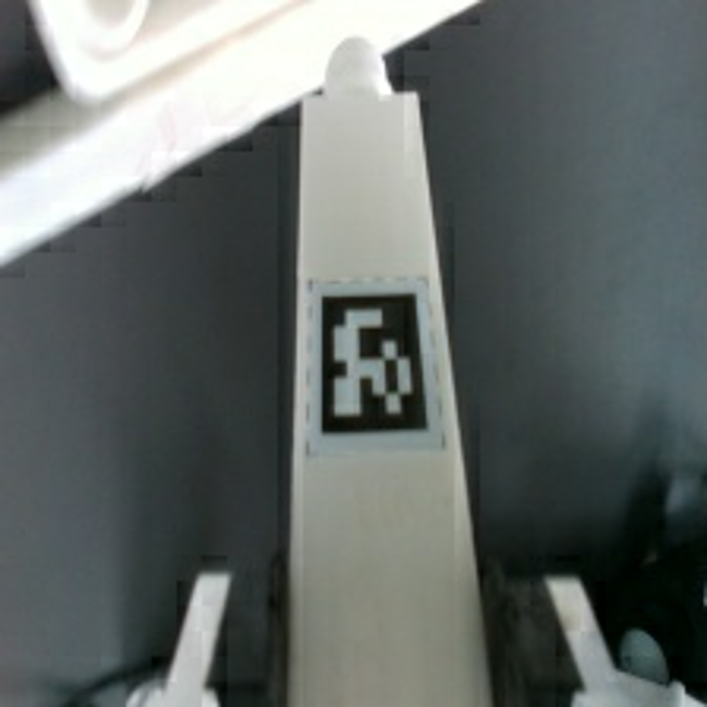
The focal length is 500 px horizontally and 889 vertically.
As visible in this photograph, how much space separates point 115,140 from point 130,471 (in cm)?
16.9

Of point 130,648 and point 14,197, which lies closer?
point 14,197

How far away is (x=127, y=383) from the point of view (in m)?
0.307

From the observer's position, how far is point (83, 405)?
309mm

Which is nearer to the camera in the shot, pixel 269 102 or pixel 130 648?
pixel 269 102

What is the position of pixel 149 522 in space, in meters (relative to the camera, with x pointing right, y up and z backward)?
(-0.151, -0.071, -0.363)

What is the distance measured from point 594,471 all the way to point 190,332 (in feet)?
1.090

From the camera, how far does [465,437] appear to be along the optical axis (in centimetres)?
37.9

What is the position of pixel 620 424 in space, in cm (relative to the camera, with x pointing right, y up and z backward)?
(21.0, -3.5, -40.2)

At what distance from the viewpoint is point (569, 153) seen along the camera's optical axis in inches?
11.25

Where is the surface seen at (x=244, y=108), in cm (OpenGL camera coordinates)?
(-4.9, 5.7, -21.3)

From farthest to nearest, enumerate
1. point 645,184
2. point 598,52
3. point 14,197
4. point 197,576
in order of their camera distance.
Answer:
point 197,576
point 645,184
point 598,52
point 14,197

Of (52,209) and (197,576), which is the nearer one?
(52,209)

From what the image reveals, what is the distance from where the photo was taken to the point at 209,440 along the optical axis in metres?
0.339

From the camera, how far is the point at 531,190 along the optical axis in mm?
292

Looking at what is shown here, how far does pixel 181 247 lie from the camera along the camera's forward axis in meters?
0.274

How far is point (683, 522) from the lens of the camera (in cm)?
48.5

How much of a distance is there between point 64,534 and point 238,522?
11.9cm

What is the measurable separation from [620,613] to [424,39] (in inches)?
15.76

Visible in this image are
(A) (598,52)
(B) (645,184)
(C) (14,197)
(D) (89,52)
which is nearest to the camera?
(D) (89,52)

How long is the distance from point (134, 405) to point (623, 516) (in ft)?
1.370

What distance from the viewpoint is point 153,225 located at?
26.6cm

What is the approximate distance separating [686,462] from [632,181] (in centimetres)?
22.0
